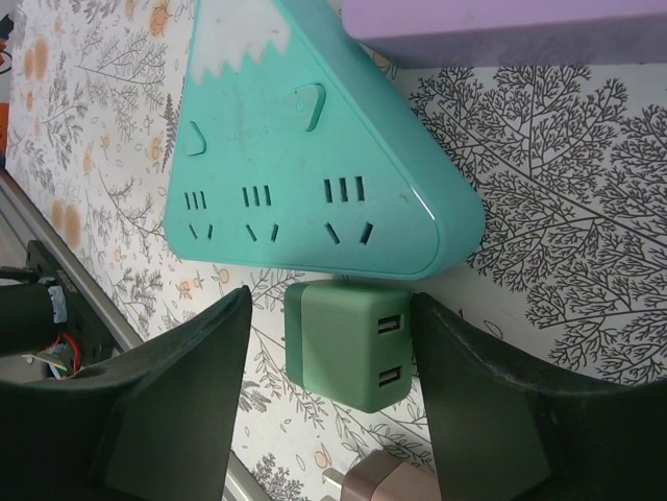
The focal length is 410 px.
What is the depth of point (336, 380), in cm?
14.4
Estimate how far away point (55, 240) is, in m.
0.40
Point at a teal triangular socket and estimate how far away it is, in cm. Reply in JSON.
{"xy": [302, 136], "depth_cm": 13.4}
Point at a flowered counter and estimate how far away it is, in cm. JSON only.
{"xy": [542, 157], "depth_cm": 12.4}
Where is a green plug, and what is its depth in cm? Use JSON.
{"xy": [344, 350], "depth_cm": 14.1}
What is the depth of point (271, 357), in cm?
20.7
